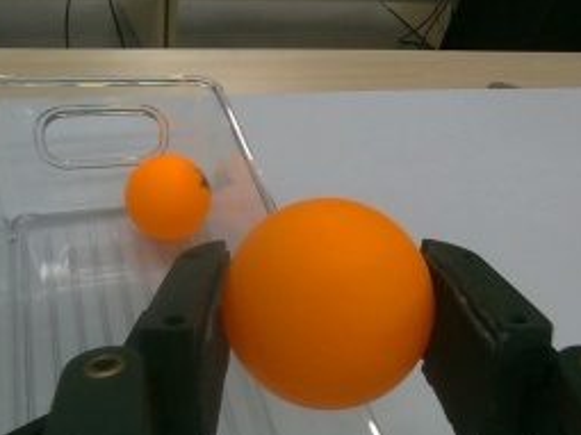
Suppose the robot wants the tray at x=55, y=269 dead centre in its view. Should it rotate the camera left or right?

Left

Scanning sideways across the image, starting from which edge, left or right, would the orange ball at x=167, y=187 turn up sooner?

Left

